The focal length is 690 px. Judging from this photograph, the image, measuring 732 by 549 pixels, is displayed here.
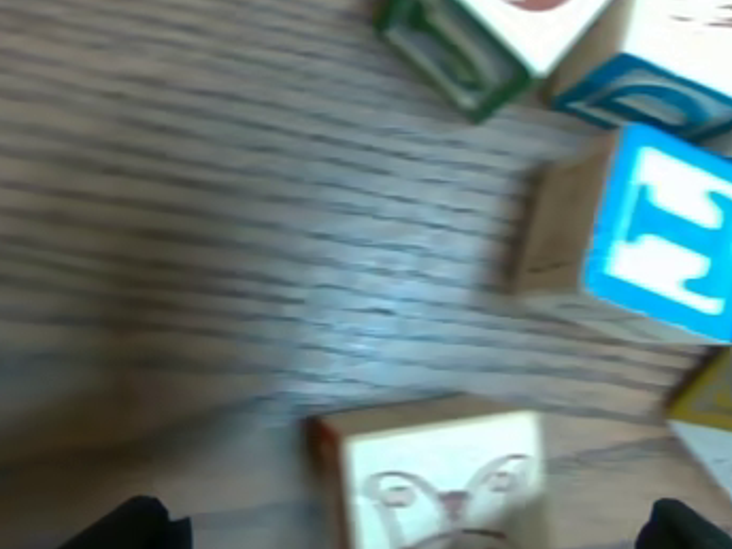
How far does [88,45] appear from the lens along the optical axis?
12.7cm

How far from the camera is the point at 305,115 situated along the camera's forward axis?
0.133 meters

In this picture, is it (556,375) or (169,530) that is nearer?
(169,530)

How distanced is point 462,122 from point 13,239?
86 millimetres

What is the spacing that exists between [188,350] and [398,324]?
39mm

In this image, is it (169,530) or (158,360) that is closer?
(169,530)

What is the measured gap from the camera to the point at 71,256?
0.123 m

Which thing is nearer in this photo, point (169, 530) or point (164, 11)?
point (169, 530)

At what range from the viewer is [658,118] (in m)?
0.131

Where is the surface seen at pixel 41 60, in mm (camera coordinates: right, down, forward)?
(-58, -38, 125)

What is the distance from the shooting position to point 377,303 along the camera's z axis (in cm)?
13.2

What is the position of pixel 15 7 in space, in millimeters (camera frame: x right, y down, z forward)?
(-62, -47, 125)

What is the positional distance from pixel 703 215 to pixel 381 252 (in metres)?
0.057

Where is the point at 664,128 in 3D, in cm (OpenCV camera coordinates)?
(5.9, -2.9, 13.5)

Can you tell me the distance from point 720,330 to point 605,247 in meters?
0.025

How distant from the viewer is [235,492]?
12.5cm

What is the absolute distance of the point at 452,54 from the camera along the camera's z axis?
0.406 feet

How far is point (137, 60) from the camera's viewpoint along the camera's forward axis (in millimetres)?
128

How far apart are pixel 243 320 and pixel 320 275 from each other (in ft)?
0.054

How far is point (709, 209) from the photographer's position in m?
0.113

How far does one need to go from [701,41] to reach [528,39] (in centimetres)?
3.2
